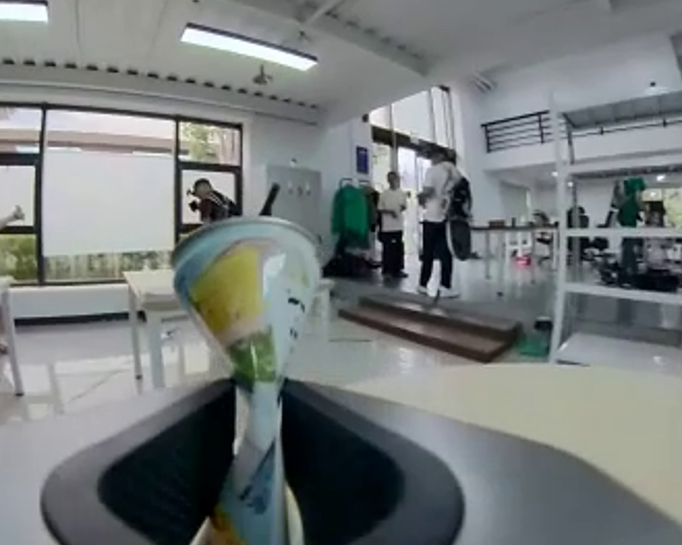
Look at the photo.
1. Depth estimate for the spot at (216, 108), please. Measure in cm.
347
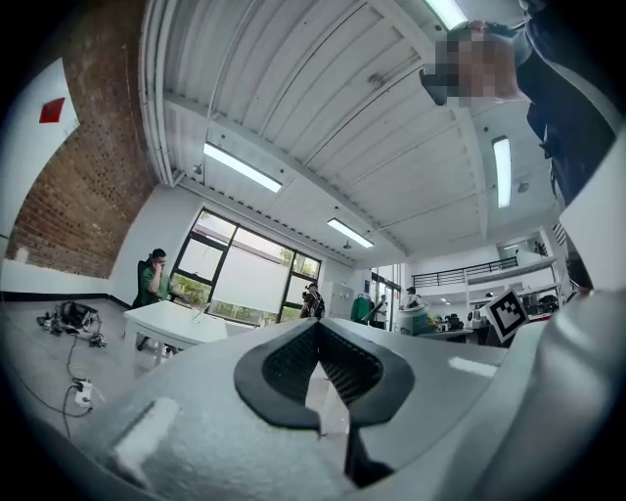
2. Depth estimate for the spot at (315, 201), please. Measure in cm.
259
